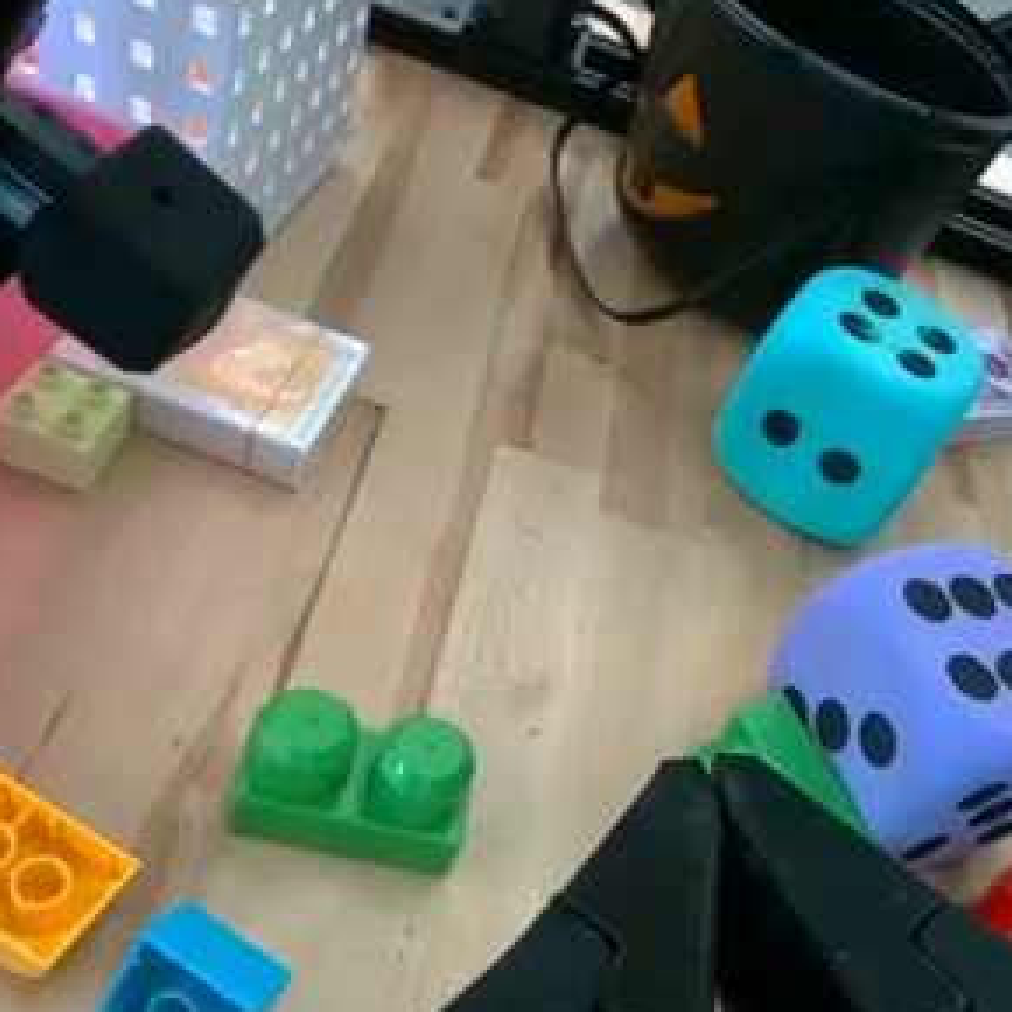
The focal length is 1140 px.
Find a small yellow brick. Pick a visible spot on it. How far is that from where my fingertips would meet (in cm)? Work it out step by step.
Where the fingertips would meet: pixel (713, 801), depth ≈ 11.0 cm
Small yellow brick: pixel (57, 421), depth ≈ 36.0 cm
Ahead = object depth − fingertip depth = 36.0 − 11.0 = 25.0 cm
Right of the fingertips ≈ -18.6 cm
Down from the fingertips ≈ -7.7 cm
Distance = √(ahead² + right² + down²) = √(25.0² + (-18.6)² + (-7.7)²) = 32.1 cm
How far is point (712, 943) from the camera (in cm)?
7.3
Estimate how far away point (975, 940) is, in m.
0.07
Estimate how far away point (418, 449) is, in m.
0.43
